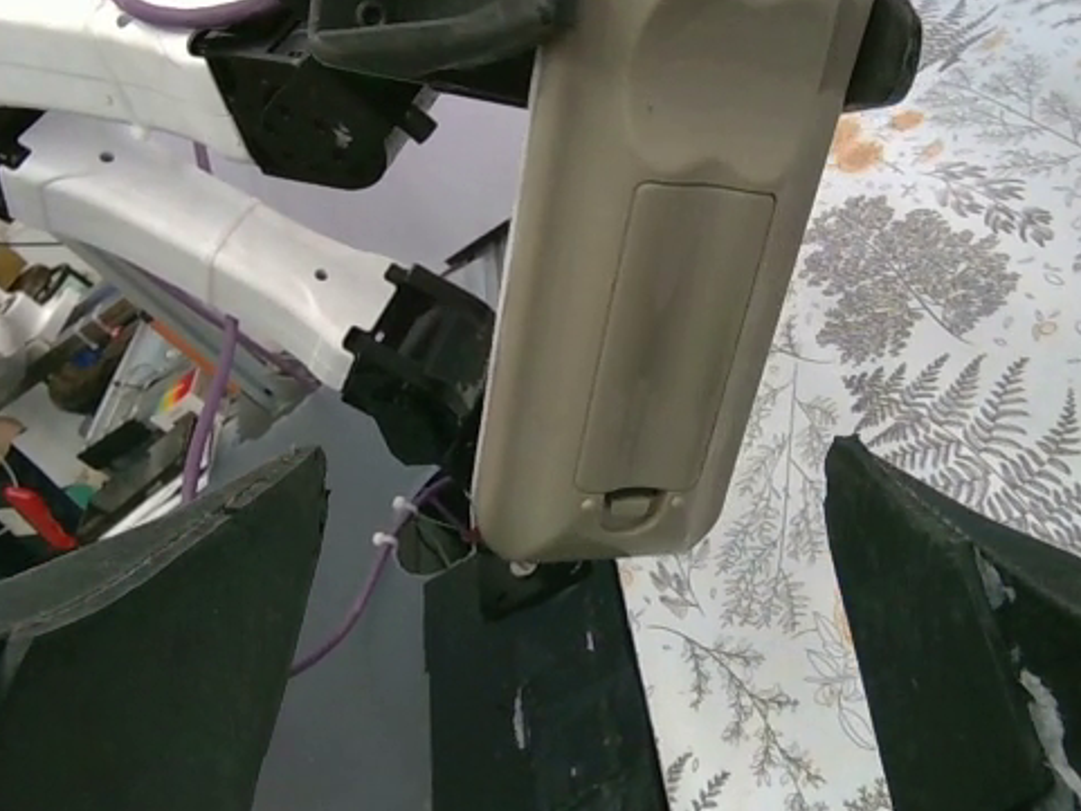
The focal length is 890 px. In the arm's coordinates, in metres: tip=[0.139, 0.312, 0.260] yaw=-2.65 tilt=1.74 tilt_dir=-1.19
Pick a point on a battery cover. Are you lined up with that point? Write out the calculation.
Battery cover: pixel (673, 333)
Going straight down, the gripper lands at: (574, 467)
Offset right in the picture ≈ 0.027 m
Offset up in the picture ≈ 0.005 m
Picture right, in the arm's axes = (cos(yaw), sin(yaw)) = (cos(-2.65), sin(-2.65)) = (-0.882, -0.472)
Picture up, in the arm's axes = (-sin(yaw), cos(yaw)) = (0.472, -0.882)
Move = offset right * picture right + offset up * picture up = 0.027 * (-0.882, -0.472) + 0.005 * (0.472, -0.882) = (-0.021, -0.017) m
Target = tip + move = (0.139, 0.312) + (-0.021, -0.017) = (0.118, 0.295) m
Length of the move = sqrt((-0.021)^2 + (-0.017)^2) = 0.027 m
Lined up (within 0.02 m)? 0.027 >= 0.02, so no
